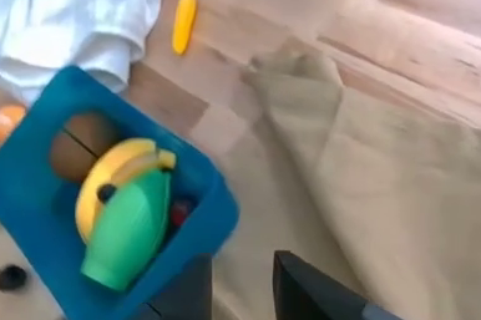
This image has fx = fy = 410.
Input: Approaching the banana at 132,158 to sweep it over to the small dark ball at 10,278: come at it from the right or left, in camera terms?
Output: right
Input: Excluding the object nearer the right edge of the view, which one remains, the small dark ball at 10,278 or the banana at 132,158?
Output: the small dark ball
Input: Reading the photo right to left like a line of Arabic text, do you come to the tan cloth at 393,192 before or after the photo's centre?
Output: before
